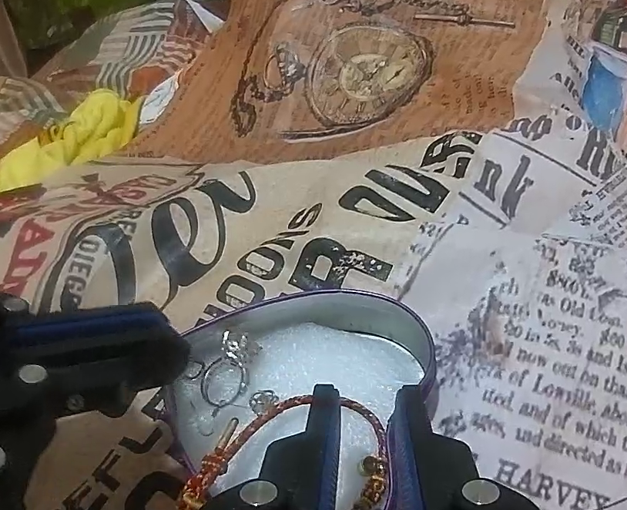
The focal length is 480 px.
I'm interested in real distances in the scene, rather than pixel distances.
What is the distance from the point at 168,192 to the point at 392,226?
0.729 feet

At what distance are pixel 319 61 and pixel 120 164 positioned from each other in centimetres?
22.5

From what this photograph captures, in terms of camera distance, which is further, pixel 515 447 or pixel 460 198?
pixel 460 198

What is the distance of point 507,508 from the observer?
6.7 centimetres

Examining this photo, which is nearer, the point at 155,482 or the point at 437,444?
the point at 437,444

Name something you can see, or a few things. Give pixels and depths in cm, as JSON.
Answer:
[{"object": "bed", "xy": [568, 269], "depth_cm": 19.8}]

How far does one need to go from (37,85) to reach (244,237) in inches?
32.50

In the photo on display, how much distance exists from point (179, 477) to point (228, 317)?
6.6 cm

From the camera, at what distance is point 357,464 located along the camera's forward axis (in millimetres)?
148

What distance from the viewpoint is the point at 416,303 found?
0.20 meters

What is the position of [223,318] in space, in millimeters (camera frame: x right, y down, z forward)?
(-34, 24, 179)

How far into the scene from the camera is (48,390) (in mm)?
97

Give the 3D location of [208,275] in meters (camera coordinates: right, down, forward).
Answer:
(-0.056, 0.010, 0.249)

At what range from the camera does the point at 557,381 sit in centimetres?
17.0

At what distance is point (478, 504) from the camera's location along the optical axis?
0.225 ft

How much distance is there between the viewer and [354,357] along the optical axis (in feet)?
0.58

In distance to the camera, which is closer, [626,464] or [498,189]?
[626,464]

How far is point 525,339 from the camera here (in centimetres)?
18.4
